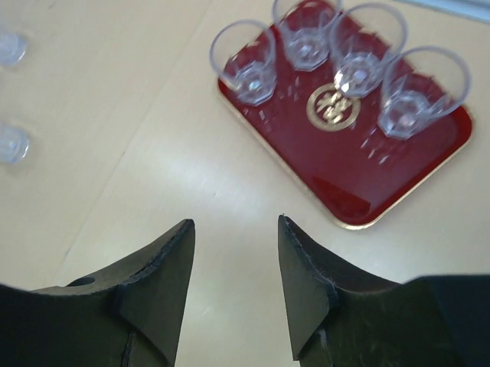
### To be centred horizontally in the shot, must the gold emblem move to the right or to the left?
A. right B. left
B

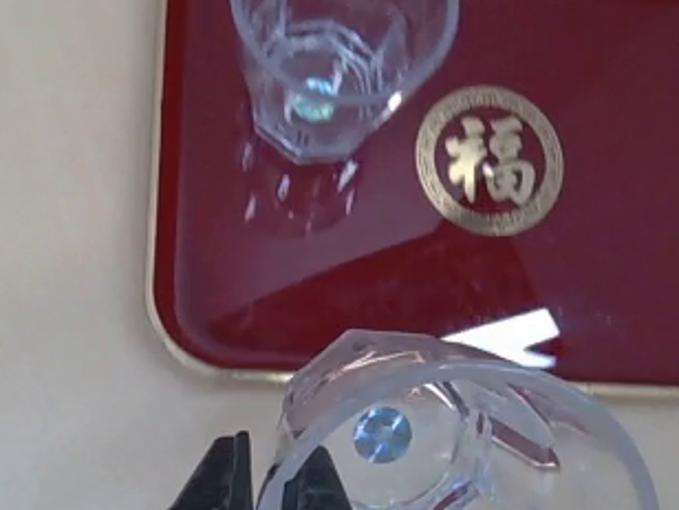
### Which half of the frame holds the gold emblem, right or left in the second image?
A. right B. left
A

